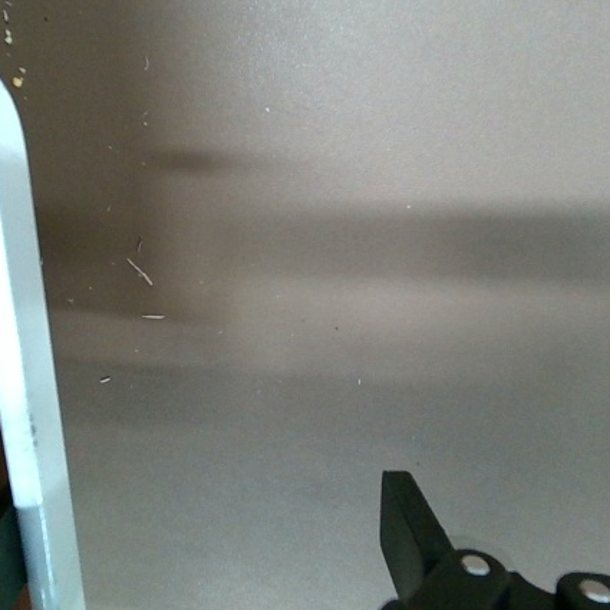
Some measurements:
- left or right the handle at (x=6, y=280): Left.
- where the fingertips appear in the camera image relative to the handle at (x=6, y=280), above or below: Below.
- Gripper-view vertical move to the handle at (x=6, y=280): Up.
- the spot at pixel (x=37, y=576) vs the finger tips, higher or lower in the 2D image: Lower.
